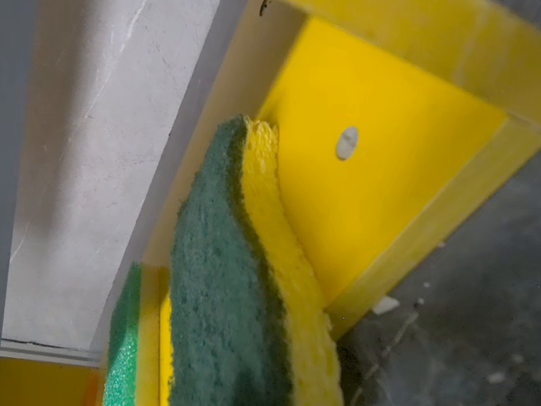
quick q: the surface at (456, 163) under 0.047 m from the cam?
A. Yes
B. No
B. No
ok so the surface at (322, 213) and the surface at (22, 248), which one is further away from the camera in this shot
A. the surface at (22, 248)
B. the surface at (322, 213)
A. the surface at (22, 248)
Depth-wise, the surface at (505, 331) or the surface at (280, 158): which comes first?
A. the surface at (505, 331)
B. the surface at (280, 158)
A. the surface at (505, 331)
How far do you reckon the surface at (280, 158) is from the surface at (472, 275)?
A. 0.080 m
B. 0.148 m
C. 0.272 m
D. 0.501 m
A. 0.080 m
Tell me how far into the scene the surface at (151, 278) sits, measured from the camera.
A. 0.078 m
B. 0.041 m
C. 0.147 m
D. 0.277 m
D. 0.277 m
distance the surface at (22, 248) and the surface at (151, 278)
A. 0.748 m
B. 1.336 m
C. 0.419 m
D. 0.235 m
C. 0.419 m
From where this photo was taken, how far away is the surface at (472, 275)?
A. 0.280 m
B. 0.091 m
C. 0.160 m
B. 0.091 m
